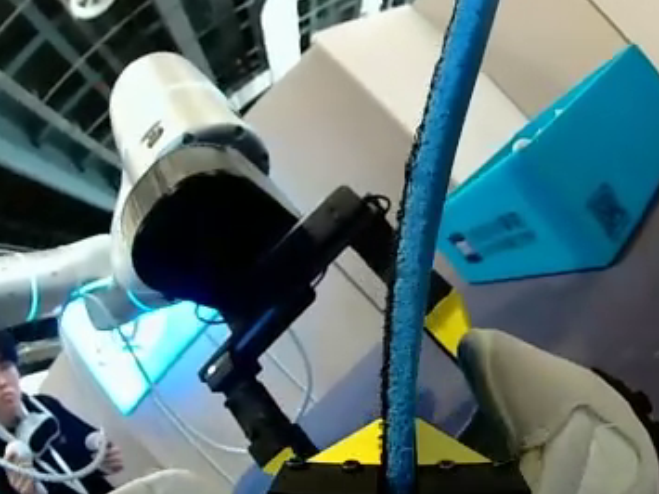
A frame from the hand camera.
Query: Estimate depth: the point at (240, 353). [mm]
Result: I'd say 198 millimeters.
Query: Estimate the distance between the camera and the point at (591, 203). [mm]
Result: About 303 millimeters from the camera.
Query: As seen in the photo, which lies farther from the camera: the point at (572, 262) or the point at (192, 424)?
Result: The point at (192, 424) is more distant.
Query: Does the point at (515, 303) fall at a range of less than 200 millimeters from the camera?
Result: No
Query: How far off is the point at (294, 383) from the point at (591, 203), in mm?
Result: Roughly 1736 millimeters.
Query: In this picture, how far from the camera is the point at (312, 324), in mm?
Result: 1970 millimeters from the camera.
